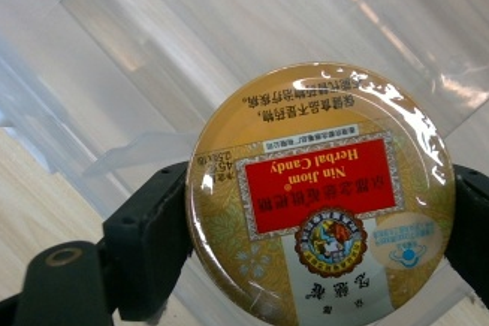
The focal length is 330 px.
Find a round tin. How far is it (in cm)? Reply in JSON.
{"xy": [320, 187], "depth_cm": 7.0}
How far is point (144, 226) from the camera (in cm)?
6.3
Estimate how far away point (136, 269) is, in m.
0.063
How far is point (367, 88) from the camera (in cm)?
7.1
